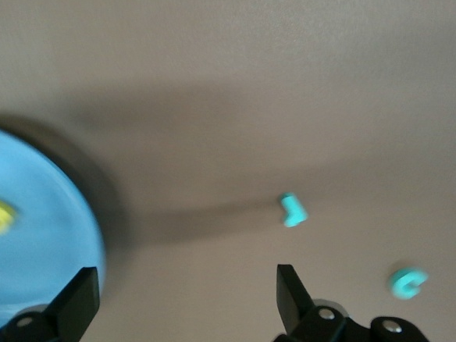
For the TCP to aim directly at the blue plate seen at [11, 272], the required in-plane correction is 0.158 metres to the left and 0.043 metres down.
